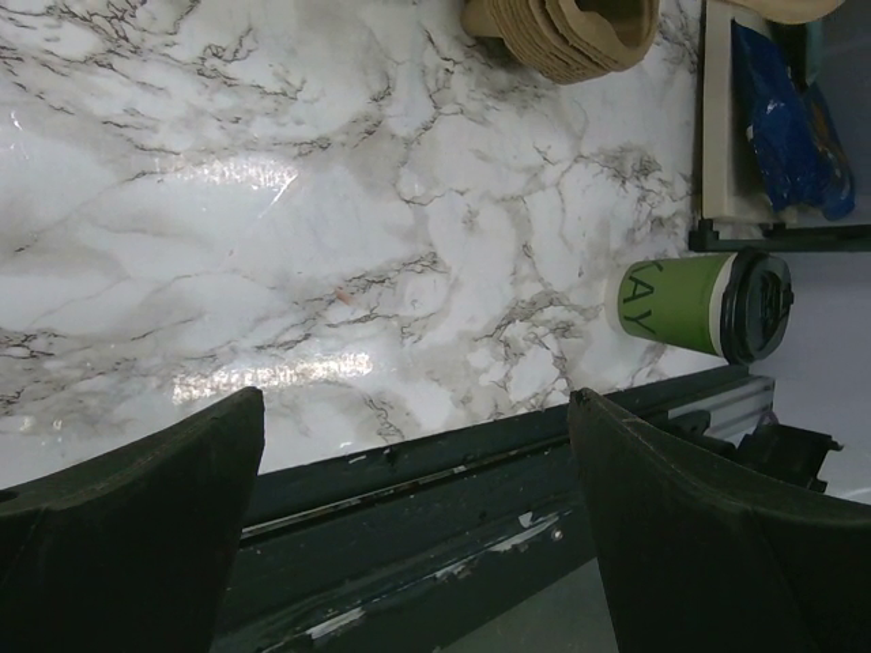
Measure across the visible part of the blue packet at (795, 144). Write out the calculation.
True size ≈ 18.5 cm
Edges: (756, 32), (817, 207)
Apparent size = √((817 − 756)² + (207 − 32)²) = 185 px
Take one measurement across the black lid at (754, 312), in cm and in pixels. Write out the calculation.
True size ≈ 8.2 cm
Edges: (741, 364), (770, 254)
Apparent size = √((770 − 741)² + (364 − 254)²) = 114 px
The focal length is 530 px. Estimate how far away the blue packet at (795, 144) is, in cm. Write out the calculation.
Distance = focal length × true size / apparent size = 530 × 18.5 / 185 = 53.0 cm
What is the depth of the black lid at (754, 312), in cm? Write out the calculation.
Distance = focal length × true size / apparent size = 530 × 8.2 / 114 = 38.1 cm
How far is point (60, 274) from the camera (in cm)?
21.0
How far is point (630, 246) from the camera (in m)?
0.480
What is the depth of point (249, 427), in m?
0.138
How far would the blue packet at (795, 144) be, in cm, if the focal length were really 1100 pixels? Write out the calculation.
Distance = focal length × true size / apparent size = 1100 × 18.5 / 185 = 110.0 cm
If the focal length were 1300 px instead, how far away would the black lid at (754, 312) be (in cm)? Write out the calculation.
Distance = focal length × true size / apparent size = 1300 × 8.2 / 114 = 93.5 cm
